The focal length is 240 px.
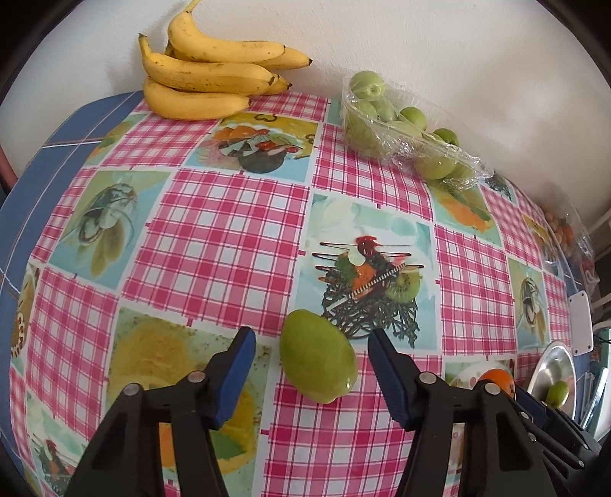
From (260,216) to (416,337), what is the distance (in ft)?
0.489

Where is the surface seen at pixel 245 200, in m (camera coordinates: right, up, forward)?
(-0.051, 0.055, 0.176)

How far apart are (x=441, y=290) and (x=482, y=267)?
0.077 meters

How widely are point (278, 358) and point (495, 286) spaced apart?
0.753 feet

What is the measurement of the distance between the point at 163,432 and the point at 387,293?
18.7 cm

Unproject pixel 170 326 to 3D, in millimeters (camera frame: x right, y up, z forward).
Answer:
(-91, -37, 130)

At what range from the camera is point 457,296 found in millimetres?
178

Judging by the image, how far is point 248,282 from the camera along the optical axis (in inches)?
5.99

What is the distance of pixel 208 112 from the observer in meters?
0.203

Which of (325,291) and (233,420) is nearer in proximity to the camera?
(233,420)

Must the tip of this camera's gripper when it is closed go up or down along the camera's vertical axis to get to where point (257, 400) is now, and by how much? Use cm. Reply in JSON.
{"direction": "down", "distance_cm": 4.5}

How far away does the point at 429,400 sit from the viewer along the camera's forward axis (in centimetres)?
6.3

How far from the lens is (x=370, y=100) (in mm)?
213

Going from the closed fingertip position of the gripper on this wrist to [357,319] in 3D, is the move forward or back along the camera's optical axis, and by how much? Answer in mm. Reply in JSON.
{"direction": "forward", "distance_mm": 25}

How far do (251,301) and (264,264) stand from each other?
0.027 meters

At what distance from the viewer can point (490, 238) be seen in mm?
218

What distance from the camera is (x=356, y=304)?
16.0cm

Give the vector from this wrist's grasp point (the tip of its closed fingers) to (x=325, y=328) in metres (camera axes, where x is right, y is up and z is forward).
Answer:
(0.008, 0.004, -0.011)

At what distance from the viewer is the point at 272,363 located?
13.5 centimetres

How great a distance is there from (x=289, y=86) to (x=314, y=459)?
1.298 ft

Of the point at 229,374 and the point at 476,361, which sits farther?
the point at 476,361

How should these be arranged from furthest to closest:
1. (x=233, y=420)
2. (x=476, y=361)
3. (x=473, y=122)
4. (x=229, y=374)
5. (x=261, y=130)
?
(x=473, y=122) > (x=261, y=130) > (x=476, y=361) > (x=233, y=420) > (x=229, y=374)

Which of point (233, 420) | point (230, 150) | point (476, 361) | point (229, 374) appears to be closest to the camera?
point (229, 374)

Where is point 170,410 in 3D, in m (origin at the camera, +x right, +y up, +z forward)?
(-0.042, -0.042, 0.052)

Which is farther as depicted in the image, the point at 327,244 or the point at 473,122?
the point at 473,122

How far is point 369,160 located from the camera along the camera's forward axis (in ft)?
0.737

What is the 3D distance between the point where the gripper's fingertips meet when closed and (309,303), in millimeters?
27
